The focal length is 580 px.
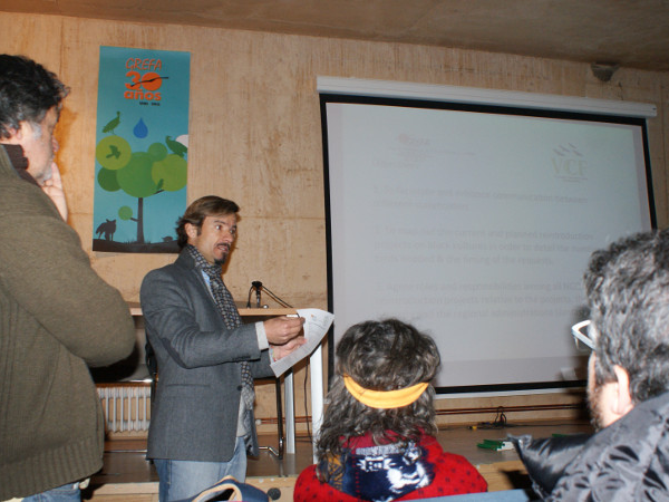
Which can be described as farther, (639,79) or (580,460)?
(639,79)

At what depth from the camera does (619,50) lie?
14.0ft

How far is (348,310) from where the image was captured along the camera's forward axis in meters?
3.64

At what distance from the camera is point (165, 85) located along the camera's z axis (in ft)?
12.2

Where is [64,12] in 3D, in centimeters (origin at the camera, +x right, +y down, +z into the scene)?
(-168, -148, 363)

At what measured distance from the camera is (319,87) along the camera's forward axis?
151 inches

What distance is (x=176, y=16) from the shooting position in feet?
12.1

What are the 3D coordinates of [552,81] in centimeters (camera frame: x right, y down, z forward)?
(168, -130, 441)

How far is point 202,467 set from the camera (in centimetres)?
187

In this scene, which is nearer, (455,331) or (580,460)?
(580,460)

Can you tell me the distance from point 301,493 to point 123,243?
2.69m

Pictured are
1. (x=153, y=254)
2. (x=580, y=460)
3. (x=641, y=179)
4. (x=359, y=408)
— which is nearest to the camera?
(x=580, y=460)

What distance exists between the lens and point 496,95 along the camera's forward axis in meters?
4.09

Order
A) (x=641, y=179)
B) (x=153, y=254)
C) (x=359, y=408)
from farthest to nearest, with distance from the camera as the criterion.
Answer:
(x=641, y=179)
(x=153, y=254)
(x=359, y=408)

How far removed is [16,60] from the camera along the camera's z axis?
112 centimetres

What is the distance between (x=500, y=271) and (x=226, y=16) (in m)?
2.47

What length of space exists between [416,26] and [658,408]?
145 inches

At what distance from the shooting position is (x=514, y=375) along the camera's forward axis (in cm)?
388

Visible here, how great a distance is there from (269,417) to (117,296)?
2.76 metres

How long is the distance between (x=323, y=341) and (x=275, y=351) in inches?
56.0

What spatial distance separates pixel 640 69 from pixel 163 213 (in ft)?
12.8

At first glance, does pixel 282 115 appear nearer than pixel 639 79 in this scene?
Yes

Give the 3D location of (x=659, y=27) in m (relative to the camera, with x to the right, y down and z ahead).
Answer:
(2.23, -1.54, 3.92)
